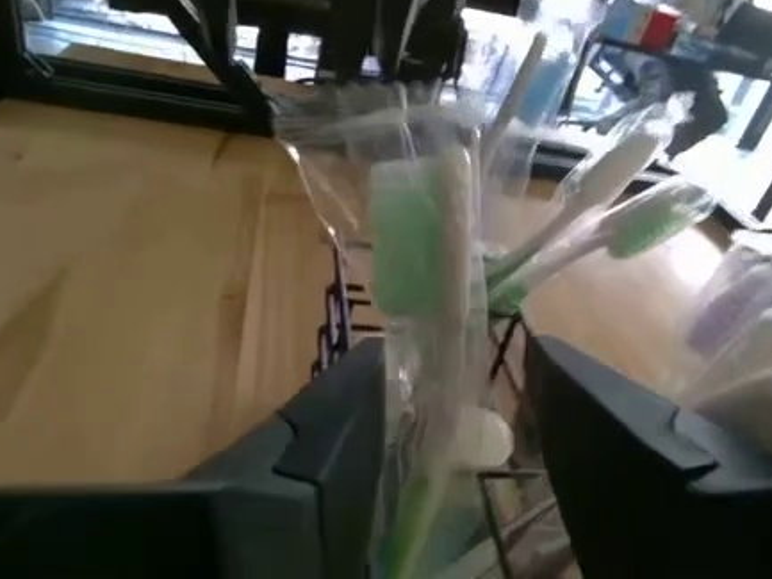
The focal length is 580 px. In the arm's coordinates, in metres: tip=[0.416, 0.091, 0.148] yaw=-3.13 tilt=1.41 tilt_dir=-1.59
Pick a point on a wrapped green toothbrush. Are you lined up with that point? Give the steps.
Wrapped green toothbrush: at (418, 277)
Spot straight below the gripper: (467, 355)
Gap right in the picture ≈ -0.012 m
Gap up in the picture ≈ 0.003 m
Picture right, in the arm's axes = (cos(yaw), sin(yaw)) = (cos(-3.13), sin(-3.13)) = (-1.000, -0.012)
Picture up, in the arm's axes = (-sin(yaw), cos(yaw)) = (0.012, -1.000)
Move = gap right × picture right + gap up × picture up = -0.012 × (-1.000, -0.012) + 0.003 × (0.012, -1.000) = (0.012, -0.003) m
Goal = tip + move = (0.416, 0.091) + (0.012, -0.003) = (0.428, 0.088) m
Length of the move = √(0.012² + (-0.003)²) = 0.012 m
Lined up (within 0.02 m)? 0.012 < 0.02, so yes
